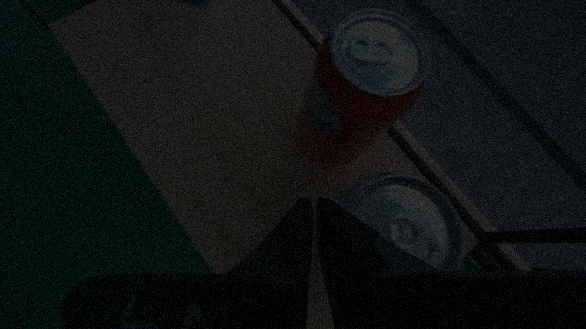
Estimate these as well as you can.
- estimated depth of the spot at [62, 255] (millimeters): 268
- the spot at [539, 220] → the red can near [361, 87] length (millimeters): 1445
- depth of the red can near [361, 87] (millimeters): 152
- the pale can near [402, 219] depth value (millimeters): 135
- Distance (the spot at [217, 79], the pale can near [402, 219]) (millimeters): 216
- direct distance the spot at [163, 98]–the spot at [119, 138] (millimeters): 74
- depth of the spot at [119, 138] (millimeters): 301
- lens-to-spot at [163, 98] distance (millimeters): 271
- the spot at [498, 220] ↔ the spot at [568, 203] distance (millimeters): 334
